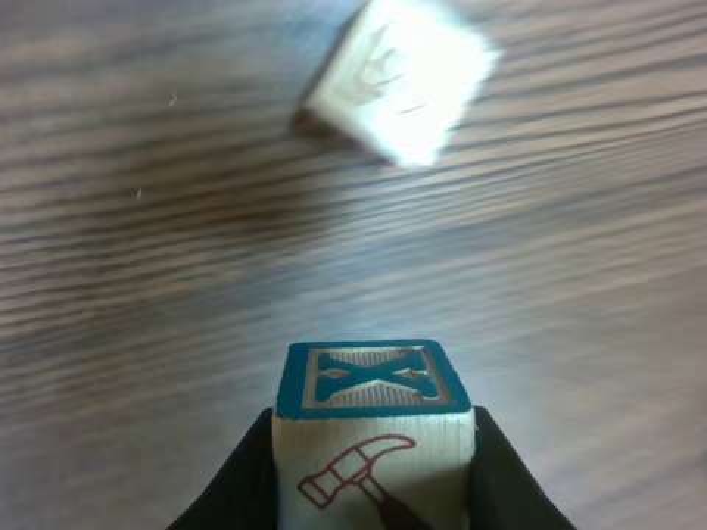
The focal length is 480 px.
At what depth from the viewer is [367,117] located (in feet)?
0.336

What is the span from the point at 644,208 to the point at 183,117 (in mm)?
142

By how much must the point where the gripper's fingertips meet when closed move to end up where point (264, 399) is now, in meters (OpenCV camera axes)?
(-0.030, 0.009, 0.058)

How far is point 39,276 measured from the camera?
133 millimetres

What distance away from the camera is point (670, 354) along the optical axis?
0.169 meters

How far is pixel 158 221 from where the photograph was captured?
13.3 cm

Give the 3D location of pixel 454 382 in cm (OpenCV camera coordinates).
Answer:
(1.8, 2.0, 8.3)

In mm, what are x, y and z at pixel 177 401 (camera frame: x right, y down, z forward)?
(-54, 42, 149)

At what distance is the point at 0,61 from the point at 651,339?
0.695 feet

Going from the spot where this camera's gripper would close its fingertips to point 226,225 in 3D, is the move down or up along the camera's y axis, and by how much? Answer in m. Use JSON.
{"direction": "up", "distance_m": 0.045}

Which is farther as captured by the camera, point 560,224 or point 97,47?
point 560,224

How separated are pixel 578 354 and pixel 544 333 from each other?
0.64 inches

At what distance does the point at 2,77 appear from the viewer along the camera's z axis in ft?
0.389

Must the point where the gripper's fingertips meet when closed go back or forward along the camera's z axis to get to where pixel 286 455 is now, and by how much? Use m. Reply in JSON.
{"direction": "back", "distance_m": 0.023}

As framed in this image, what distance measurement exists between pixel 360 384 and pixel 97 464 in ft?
0.382

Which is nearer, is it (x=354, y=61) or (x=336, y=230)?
(x=354, y=61)

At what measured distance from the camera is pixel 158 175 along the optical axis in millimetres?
129

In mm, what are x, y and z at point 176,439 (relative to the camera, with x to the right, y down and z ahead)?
(-56, 55, 153)

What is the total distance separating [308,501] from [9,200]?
0.367 ft

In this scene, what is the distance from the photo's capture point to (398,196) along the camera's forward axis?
5.50 inches

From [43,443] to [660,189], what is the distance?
20.9 cm

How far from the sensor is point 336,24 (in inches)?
4.89

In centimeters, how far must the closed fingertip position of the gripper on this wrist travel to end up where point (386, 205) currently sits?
6.9

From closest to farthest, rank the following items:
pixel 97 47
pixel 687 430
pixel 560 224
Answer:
1. pixel 97 47
2. pixel 560 224
3. pixel 687 430

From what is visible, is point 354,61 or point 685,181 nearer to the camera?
point 354,61

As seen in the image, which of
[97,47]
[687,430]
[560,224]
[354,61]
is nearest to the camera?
[354,61]

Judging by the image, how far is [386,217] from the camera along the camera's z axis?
5.55 inches
